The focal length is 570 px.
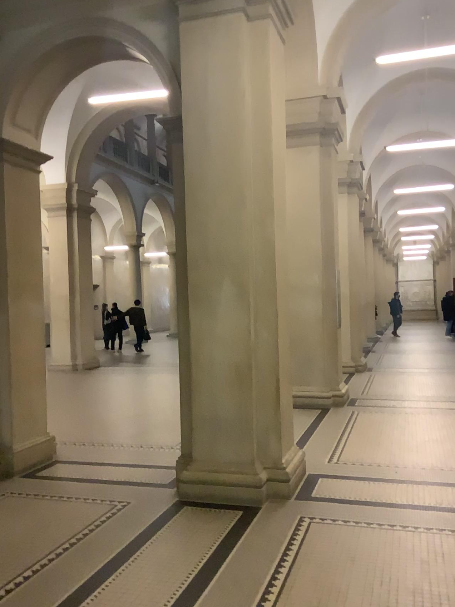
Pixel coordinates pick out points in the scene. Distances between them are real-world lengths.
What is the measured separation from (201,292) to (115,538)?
6.43 feet

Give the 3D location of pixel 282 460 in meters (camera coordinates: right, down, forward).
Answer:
(0.46, 1.33, 4.77)

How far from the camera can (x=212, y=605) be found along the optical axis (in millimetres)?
2994

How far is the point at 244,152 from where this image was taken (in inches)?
184

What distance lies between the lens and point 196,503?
449 centimetres

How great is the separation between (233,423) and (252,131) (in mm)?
2411

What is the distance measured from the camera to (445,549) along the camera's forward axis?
3557 millimetres

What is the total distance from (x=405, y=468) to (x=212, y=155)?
10.3 ft

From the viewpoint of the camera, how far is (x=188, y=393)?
4702 mm

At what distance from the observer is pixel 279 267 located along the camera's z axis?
4.85m

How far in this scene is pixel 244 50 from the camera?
4748 mm

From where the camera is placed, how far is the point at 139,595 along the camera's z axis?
3112 mm

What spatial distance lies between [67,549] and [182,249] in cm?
242

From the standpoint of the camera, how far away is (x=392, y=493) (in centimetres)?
448

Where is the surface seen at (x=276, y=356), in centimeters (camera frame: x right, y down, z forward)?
(41, 44, 476)

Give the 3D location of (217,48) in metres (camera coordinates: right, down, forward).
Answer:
(-0.08, -2.10, 4.67)

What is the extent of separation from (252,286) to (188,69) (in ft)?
6.23

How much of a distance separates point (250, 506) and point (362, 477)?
1068 mm
